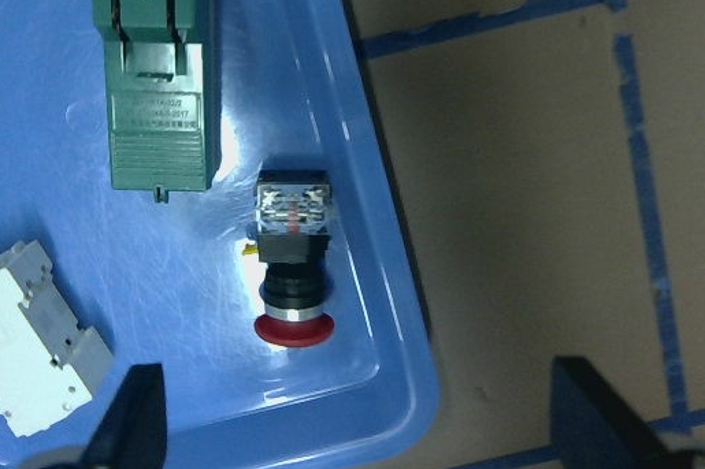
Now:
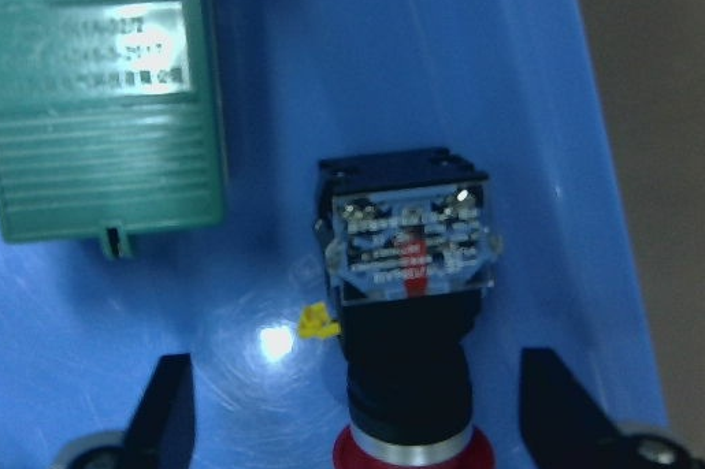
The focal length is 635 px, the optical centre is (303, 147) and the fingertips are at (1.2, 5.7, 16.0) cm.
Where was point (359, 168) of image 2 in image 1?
[276, 174]
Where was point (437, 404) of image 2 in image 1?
[303, 290]
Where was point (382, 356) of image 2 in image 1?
[277, 264]
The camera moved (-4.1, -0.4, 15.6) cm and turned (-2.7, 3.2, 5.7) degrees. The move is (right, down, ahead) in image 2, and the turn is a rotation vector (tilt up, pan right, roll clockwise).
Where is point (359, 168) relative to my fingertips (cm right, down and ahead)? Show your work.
Match in image 1: (276, 174)
Lens distortion: small
Without the rotation = (276, 174) rotated by (2.7, -3.2, -5.7) degrees = (242, 148)
Parallax in x = 242 − 359 = -117 px
Pixels from centre = 242 − 303 = -61 px
Depth = (focal length × move right − pixels from centre × move ahead) ÷ parallax = (635 × (-4.1) − (-61) × 15.6) ÷ (-117) = (-2603.5 − (-951.6)) ÷ (-117) = -1651.9 ÷ (-117) = 14.1 cm
Right of the camera = (x − centre x) × depth ÷ focal length = (359 − 303) × 14.1 ÷ 635 = 1.2 cm
Down from the camera = (y − centre y) × depth ÷ focal length = (168 − 147) × 14.1 ÷ 635 = 0.5 cm
From the fingertips = (right, down, depth) − fingertips = (1.2, 0.5, 14.1) − (1.2, 5.7, 16.0) = (0.0, -5.2, -1.9) cm
Between the fingers? no
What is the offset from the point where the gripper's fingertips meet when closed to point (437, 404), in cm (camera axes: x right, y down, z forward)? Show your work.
Match in image 1: (303, 290)
Lens distortion: small
Without the rotation = (303, 290) rotated by (2.7, -3.2, -5.7) degrees = (280, 260)
Parallax in x = 280 − 437 = -157 px
Pixels from centre = 280 − 303 = -23 px
Depth = (focal length × move right − pixels from centre × move ahead) ÷ parallax = (635 × (-4.1) − (-23) × 15.6) ÷ (-157) = (-2603.5 − (-358.8)) ÷ (-157) = -2244.7 ÷ (-157) = 14.3 cm
Right of the camera = (x − centre x) × depth ÷ focal length = (437 − 303) × 14.3 ÷ 635 = 3.0 cm
Down from the camera = (y − centre y) × depth ÷ focal length = (404 − 147) × 14.3 ÷ 635 = 5.8 cm
From the fingertips = (right, down, depth) − fingertips = (3.0, 5.8, 14.3) − (1.2, 5.7, 16.0) = (1.8, 0.1, -1.7) cm
Between the fingers? yes
